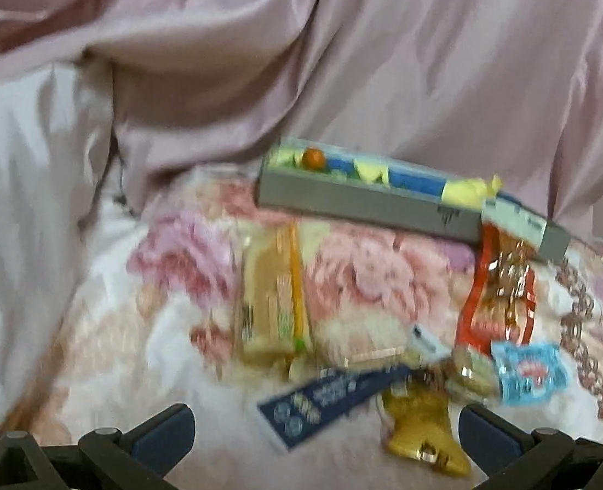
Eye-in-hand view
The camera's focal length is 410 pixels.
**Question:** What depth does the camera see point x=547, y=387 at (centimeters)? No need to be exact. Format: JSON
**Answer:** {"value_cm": 32}

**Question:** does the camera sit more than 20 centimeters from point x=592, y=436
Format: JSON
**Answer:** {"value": true}

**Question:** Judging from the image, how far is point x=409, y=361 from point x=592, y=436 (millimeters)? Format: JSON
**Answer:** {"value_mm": 208}

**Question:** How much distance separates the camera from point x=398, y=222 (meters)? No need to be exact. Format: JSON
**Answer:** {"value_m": 0.39}

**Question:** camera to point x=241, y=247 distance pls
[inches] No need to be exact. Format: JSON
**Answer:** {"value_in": 14}

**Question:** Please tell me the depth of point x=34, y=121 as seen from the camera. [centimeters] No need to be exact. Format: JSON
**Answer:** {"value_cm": 24}

